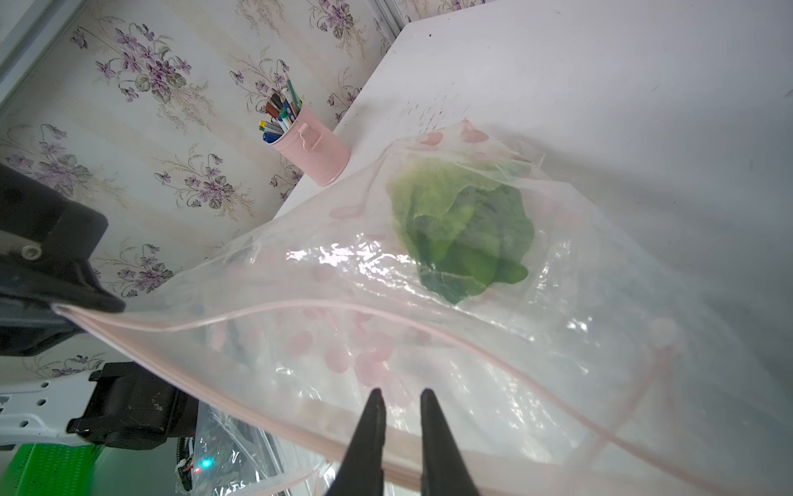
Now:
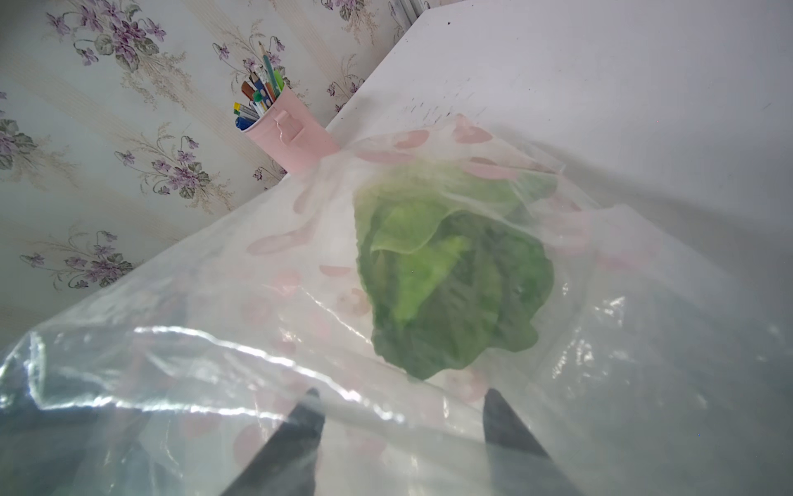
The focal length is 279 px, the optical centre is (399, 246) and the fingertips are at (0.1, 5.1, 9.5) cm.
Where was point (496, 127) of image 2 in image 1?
[489, 126]
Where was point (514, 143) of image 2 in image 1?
[504, 141]
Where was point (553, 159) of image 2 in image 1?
[535, 150]
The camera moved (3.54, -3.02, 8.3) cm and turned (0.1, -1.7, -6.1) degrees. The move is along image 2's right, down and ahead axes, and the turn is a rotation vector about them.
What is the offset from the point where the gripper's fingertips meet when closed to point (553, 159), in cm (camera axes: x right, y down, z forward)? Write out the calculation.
Match in image 1: (535, 150)
Lens distortion: small
Without the rotation = (535, 150) rotated by (-0.1, 1.7, 6.1) degrees = (555, 165)
Disparity in y = 165 − 159 = 6 px, too small to triangulate
Estimated depth ≈ 22.9 cm
Right of the camera ≈ 12.7 cm
Down from the camera ≈ -6.7 cm
Offset = (right, down, depth) − fingertips = (12.7, -6.7, 22.9) − (0.1, 5.1, 9.5) = (12.6, -11.8, 13.4) cm
Would the fingertips close on that exact spot? no
